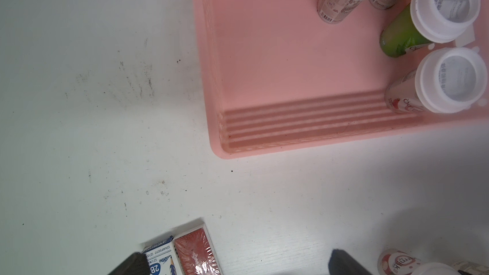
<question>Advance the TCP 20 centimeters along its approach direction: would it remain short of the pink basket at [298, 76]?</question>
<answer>Yes.</answer>
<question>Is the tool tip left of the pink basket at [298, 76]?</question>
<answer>Yes.</answer>
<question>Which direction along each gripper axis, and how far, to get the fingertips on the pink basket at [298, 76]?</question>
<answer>Right 8.8 centimeters, up 5.0 centimeters, forward 24.8 centimeters.</answer>
